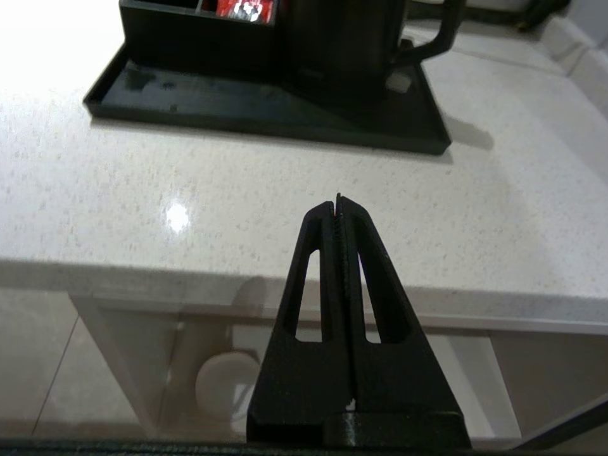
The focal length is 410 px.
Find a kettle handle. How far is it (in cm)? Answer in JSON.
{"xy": [411, 56], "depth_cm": 41.8}
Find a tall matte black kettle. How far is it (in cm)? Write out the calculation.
Position in the image: (344, 52)
Edges: (282, 50), (446, 50)
Size in the image = 446 - 282 = 164 px
Physical size: about 16.7 cm
Distance from the camera = focal length * physical size / size in the image = 410 * 16.7 / 164 = 41.8 cm
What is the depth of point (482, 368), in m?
0.697
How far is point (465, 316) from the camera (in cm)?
33.0
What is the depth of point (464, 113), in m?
0.472
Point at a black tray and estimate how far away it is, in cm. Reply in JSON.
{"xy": [144, 94], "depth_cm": 40.2}
